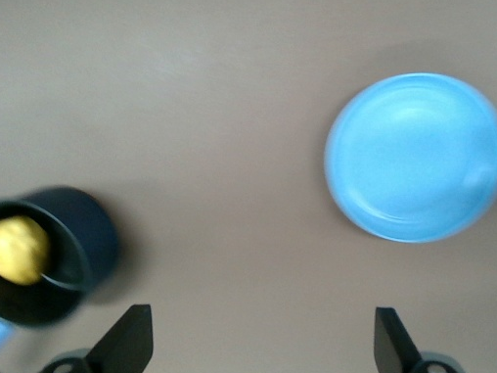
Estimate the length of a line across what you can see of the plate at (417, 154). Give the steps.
Real span ~ 19.9 cm
Opposite edges: (416, 73), (416, 242)
Span in pixels = 242 - 73 = 169 px
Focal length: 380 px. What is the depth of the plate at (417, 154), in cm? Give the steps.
Depth = focal length * real span / span in pixels = 380 * 19.9 / 169 = 44.7 cm
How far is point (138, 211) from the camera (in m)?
0.514
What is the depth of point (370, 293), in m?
0.507
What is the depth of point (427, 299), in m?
0.500
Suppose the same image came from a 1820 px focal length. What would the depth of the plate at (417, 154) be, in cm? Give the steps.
Depth = focal length * real span / span in pixels = 1820 * 19.9 / 169 = 214.3 cm
